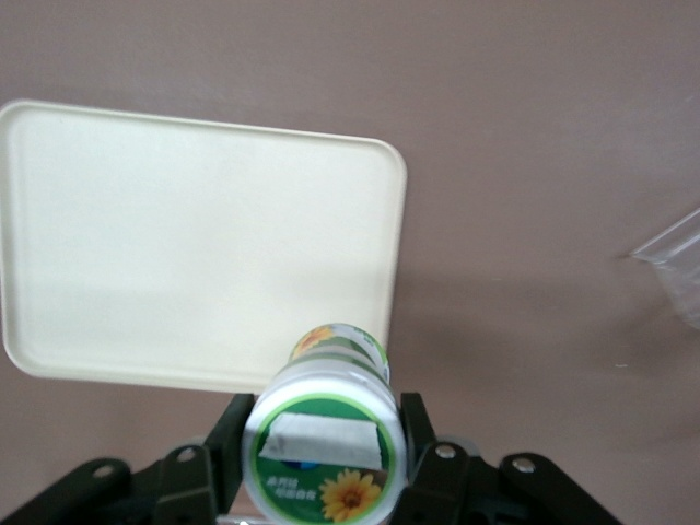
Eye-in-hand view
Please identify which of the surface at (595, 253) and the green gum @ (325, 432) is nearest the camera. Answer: green gum @ (325, 432)
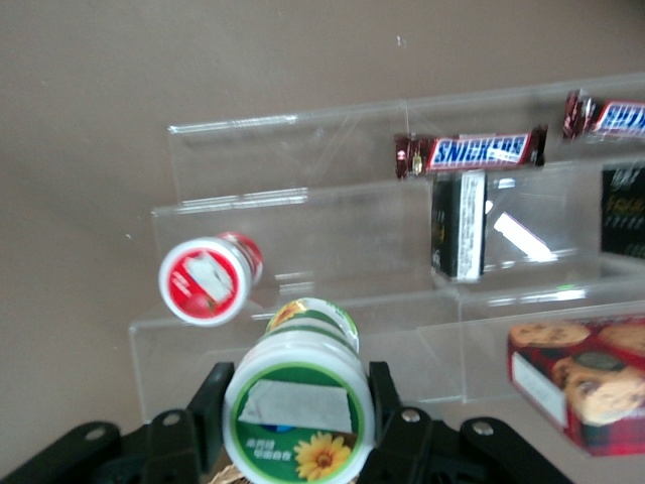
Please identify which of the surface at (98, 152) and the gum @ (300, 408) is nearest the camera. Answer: gum @ (300, 408)
